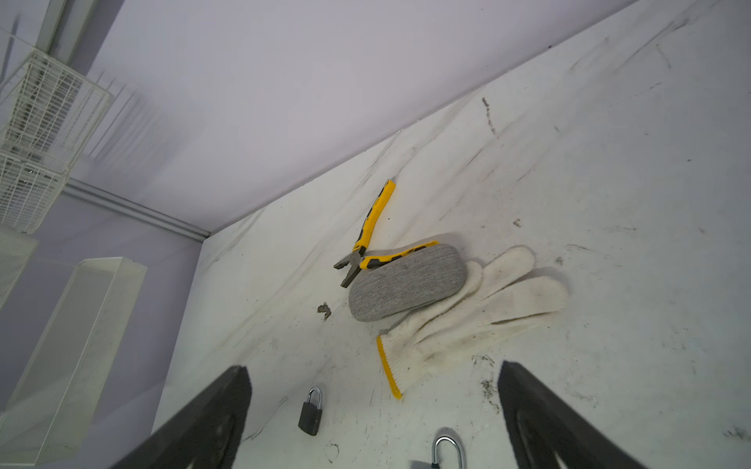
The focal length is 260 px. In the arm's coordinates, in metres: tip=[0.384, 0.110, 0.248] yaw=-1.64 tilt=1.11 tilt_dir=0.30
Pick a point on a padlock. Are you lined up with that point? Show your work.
Padlock: at (309, 422)
Spot straight below the gripper: (506, 383)
Offset right in the image ≈ -0.254 m
Offset up in the image ≈ -0.040 m
Image right, in the arm's axes = (cos(yaw), sin(yaw)) = (cos(-1.64), sin(-1.64)) = (-0.069, -0.998)
Image up, in the arm's axes = (-sin(yaw), cos(yaw)) = (0.998, -0.069)
Move = offset right × image right + offset up × image up = -0.254 × (-0.069, -0.998) + (-0.040) × (0.998, -0.069) = (-0.022, 0.256) m
Target = tip + move = (0.384, 0.110) + (-0.022, 0.256) = (0.362, 0.366) m
Length of the move = √((-0.022)² + 0.256²) = 0.257 m
Lined up (within 0.02 m)? 0.257 ≥ 0.02, so no
